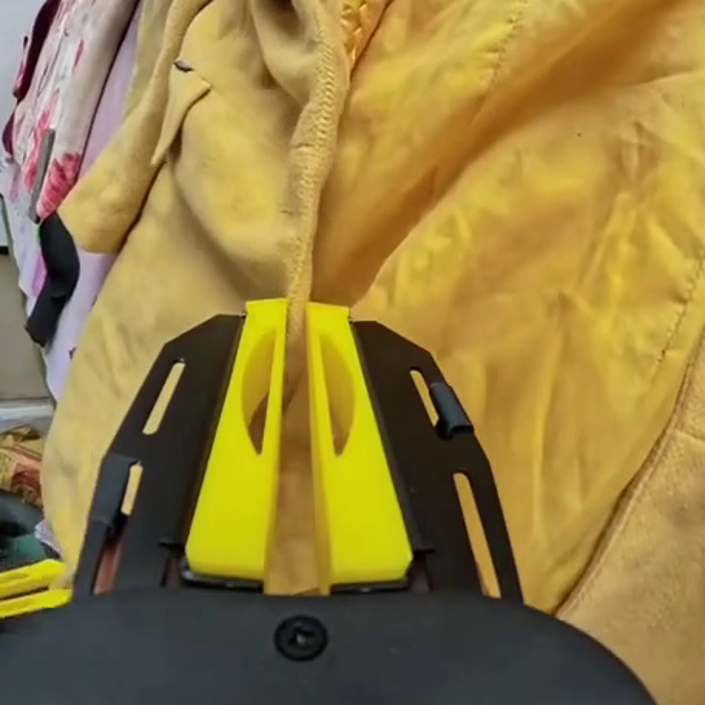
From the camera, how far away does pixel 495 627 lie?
0.169ft

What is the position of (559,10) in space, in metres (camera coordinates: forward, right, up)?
(0.131, 0.090, 0.134)

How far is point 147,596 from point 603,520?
160mm

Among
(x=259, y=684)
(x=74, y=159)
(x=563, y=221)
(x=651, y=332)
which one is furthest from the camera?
(x=74, y=159)

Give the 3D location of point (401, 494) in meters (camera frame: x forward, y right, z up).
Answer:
(0.074, 0.009, -0.025)

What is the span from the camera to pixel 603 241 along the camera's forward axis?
149 mm

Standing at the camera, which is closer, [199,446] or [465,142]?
[199,446]

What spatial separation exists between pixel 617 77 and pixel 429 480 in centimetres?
18.6

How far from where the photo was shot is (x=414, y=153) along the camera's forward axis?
19.2 centimetres

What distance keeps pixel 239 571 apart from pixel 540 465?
0.122m

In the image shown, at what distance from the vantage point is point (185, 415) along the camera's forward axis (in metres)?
0.079

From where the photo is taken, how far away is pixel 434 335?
20.3cm

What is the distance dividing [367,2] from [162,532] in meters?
0.286

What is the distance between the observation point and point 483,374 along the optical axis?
0.202 meters

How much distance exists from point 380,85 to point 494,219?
0.363ft

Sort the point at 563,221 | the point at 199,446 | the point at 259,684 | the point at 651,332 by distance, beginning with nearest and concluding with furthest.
1. the point at 259,684
2. the point at 199,446
3. the point at 651,332
4. the point at 563,221

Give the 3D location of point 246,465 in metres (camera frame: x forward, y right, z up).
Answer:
(0.074, -0.018, -0.020)

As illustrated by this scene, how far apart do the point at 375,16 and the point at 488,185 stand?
0.475 feet

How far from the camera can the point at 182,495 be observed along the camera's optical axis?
67mm

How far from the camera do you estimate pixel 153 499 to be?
0.065 meters

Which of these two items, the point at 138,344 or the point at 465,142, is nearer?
the point at 465,142

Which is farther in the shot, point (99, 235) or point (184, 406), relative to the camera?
point (99, 235)

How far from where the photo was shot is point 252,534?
0.211 feet
